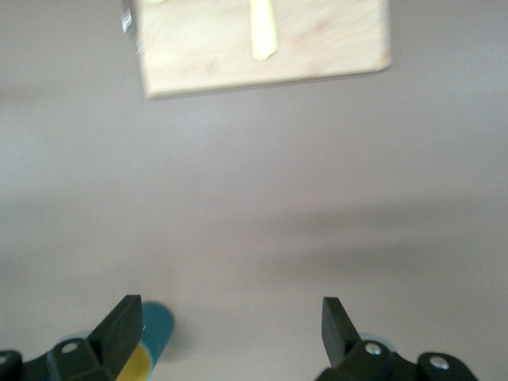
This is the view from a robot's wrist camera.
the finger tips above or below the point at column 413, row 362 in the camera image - above
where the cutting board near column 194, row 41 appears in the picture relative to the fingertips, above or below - above
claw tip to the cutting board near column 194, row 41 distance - 0.39 meters
